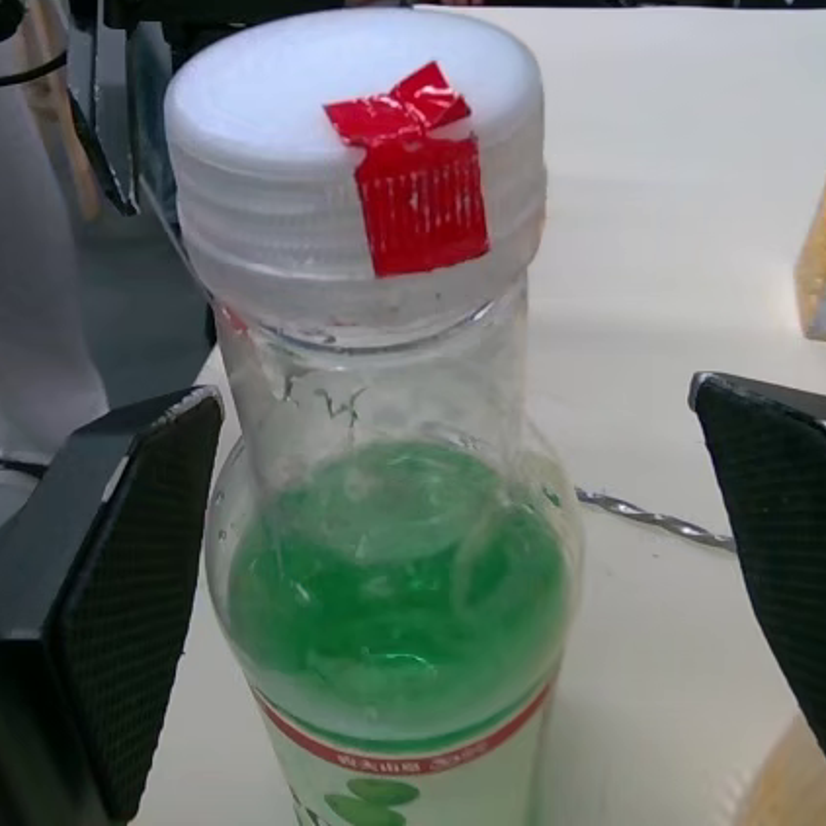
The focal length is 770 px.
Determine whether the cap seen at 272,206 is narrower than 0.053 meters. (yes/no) yes
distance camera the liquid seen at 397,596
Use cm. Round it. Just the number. 11
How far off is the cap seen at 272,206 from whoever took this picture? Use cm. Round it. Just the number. 7
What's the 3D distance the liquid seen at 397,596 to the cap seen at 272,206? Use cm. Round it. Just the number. 6
